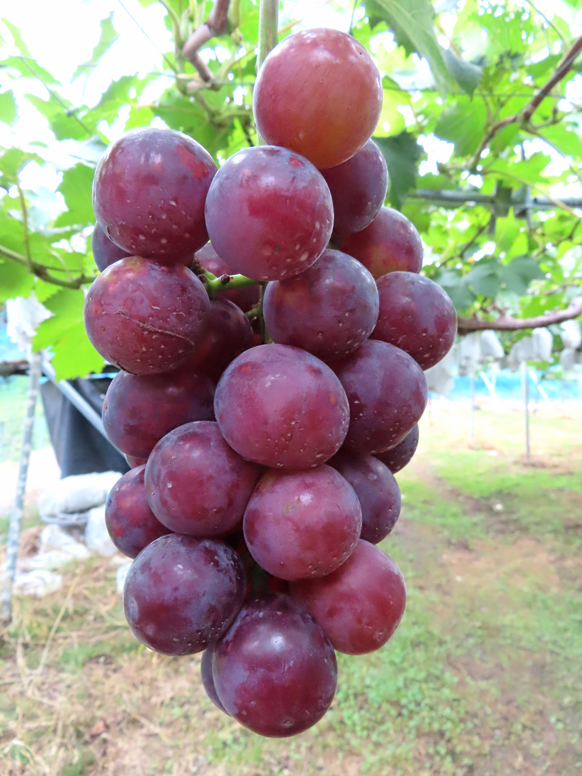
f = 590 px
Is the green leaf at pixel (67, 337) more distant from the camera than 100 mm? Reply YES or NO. YES
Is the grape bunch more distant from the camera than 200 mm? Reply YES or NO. NO
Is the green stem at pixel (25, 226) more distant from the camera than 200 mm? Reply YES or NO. YES
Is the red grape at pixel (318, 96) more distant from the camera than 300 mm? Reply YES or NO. NO
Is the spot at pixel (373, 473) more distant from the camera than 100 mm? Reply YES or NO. YES
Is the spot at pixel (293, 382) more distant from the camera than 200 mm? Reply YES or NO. NO
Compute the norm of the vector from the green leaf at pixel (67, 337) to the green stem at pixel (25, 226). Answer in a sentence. The segment joining the green leaf at pixel (67, 337) and the green stem at pixel (25, 226) has a length of 56 mm.
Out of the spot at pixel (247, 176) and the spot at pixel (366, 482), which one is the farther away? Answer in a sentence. Between the spot at pixel (247, 176) and the spot at pixel (366, 482), the object deeper in the scene is the spot at pixel (366, 482).
